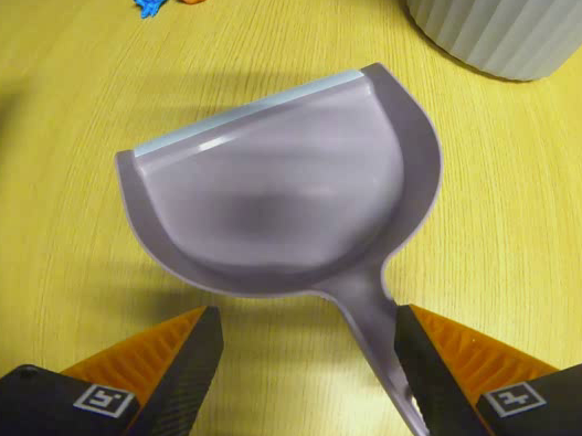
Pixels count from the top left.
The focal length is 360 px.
Estimate how far from the lens pixel x=512, y=208 is.
About 8.7in
Let me know the depth of pixel x=106, y=195.
About 9.3in
Would you say pixel x=471, y=270 lies more than 16in from where the camera is? Reply YES or NO.
NO
